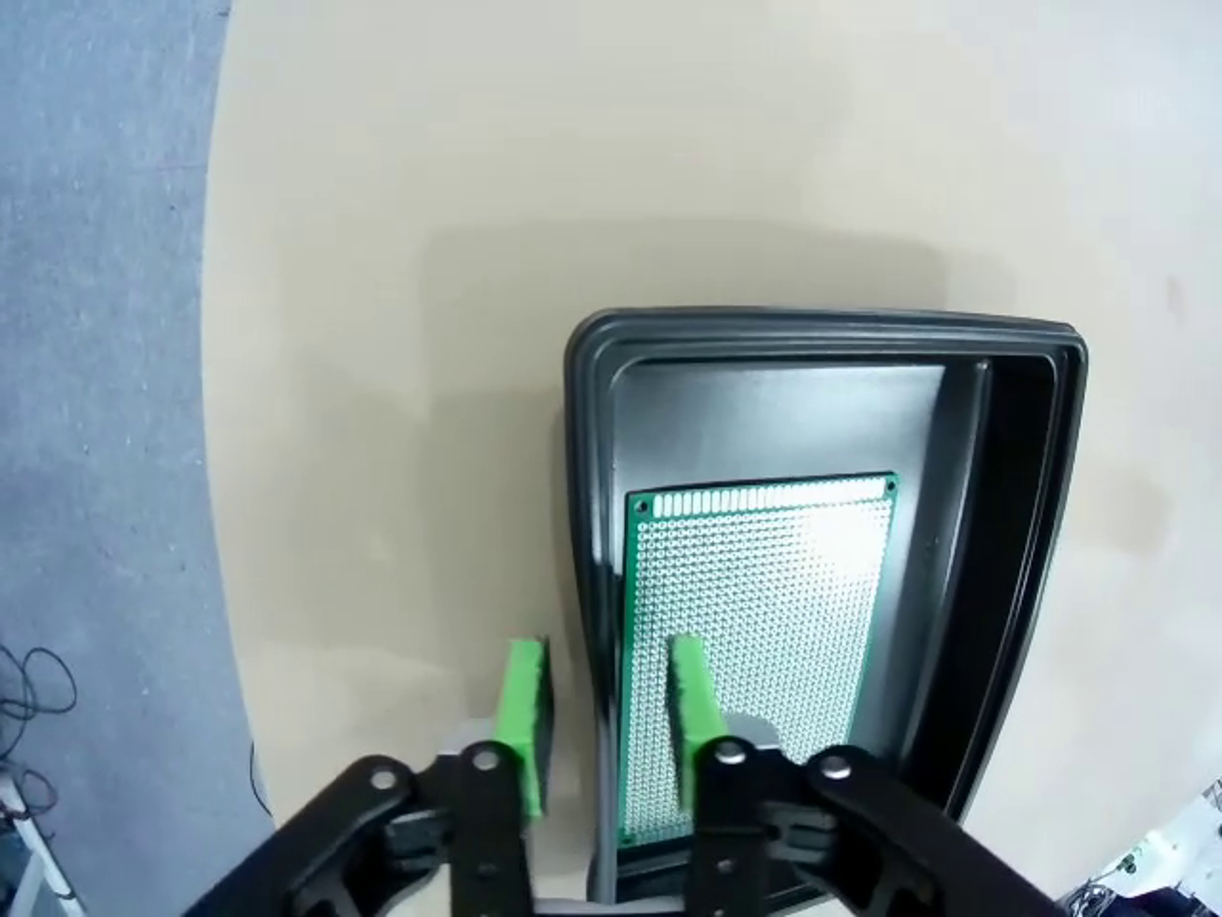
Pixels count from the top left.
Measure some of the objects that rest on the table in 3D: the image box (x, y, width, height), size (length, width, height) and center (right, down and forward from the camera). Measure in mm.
1. black plastic tray: [565, 308, 521, 596], [179, 136, 37], [55, 51, 173] mm

